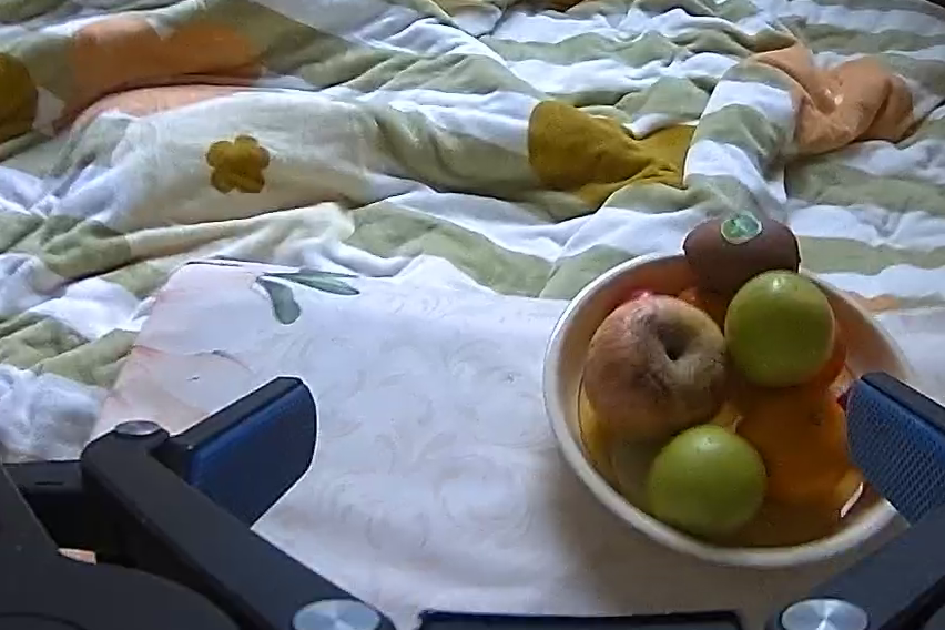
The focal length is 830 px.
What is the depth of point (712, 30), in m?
1.074
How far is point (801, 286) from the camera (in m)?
0.367
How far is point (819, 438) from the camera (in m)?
0.350
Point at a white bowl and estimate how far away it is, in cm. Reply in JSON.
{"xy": [662, 274], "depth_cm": 45.4}
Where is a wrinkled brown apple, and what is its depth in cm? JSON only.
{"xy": [656, 359], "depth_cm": 35.9}
